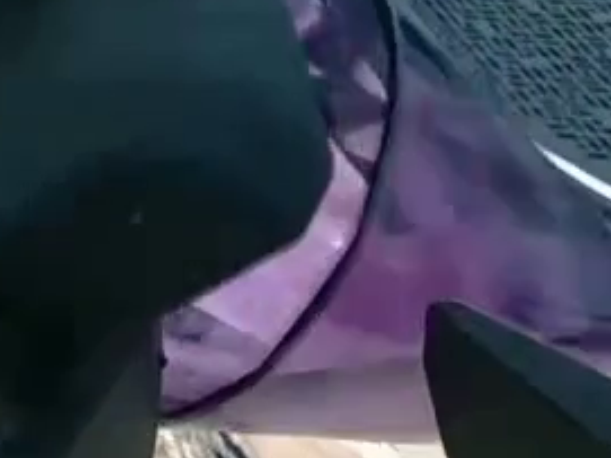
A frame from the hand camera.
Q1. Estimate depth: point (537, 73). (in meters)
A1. Point (537, 73) is at a depth of 0.635 m.

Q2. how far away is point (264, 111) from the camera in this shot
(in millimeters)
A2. The distance between the lens and point (264, 111) is 61 mm.

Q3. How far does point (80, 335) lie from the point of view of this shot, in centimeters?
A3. The camera sees point (80, 335) at a depth of 7.6 cm.

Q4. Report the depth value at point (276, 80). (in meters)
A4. Point (276, 80) sits 0.064 m from the camera.

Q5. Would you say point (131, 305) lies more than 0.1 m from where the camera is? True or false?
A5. False

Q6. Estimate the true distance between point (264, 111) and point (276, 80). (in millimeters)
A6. distance from point (264, 111) to point (276, 80) is roughly 5 mm

